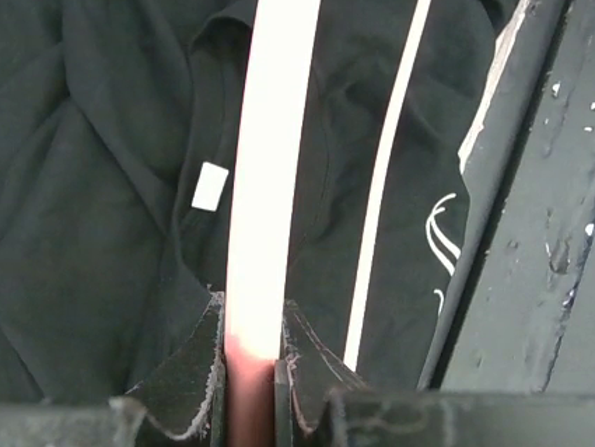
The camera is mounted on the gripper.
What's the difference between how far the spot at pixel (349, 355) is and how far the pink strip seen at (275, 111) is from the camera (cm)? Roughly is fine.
Looks like 23cm.
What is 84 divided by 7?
12
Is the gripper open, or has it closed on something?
It looks closed on something.
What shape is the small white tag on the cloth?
Roughly rectangular
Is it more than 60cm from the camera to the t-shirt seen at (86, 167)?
no
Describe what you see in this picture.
A dark garment lies on a worn, dark surface, with a wide pale pink bar between the gripper's fingers and a thinner pale strip beside it.
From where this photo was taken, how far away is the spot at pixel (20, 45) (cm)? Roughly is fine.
Close to 34cm.
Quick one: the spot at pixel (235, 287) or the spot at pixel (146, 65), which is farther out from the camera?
Looks like the spot at pixel (146, 65).
